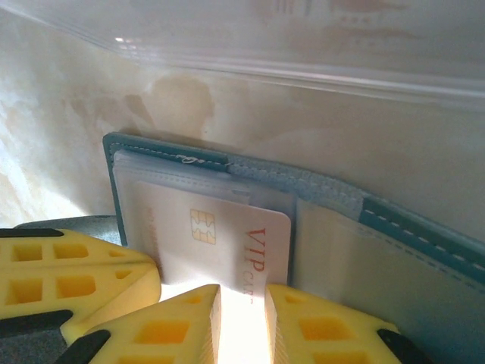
[request] Answer right or left: which side of the teal wallet seen at x=318, y=189 is the gripper on in the image?
[reply] Left.
[request] When the white card seen at x=220, y=235 is moved to the teal wallet seen at x=318, y=189, does it go right or left in the photo?
[reply] Right.
